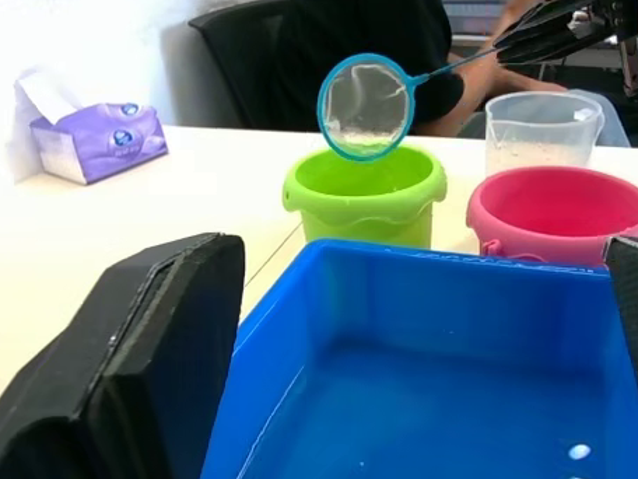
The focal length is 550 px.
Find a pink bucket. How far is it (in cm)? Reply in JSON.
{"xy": [546, 214], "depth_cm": 39.9}
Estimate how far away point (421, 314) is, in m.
0.32
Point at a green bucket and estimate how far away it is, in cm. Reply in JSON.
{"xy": [378, 200], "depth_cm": 34.6}
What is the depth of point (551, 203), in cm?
39.5
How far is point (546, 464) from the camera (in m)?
0.27
